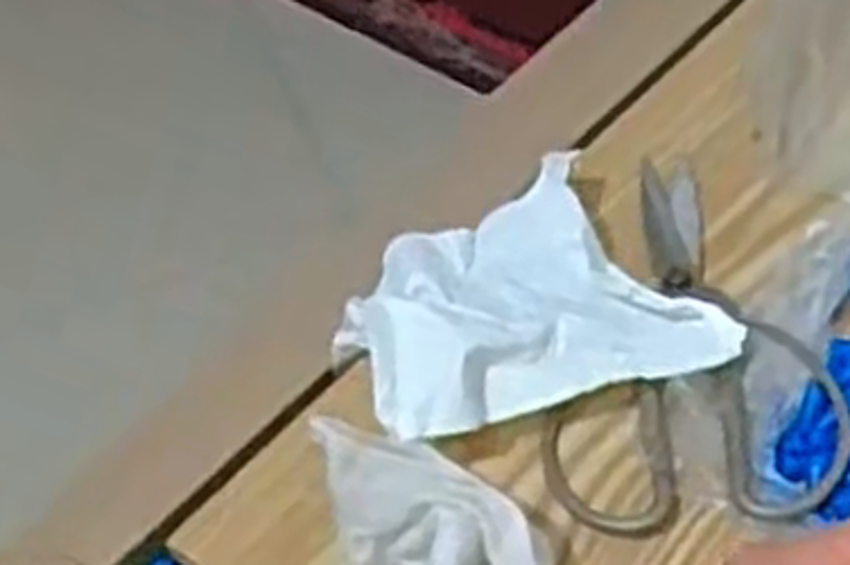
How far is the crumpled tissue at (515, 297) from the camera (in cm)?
60.0
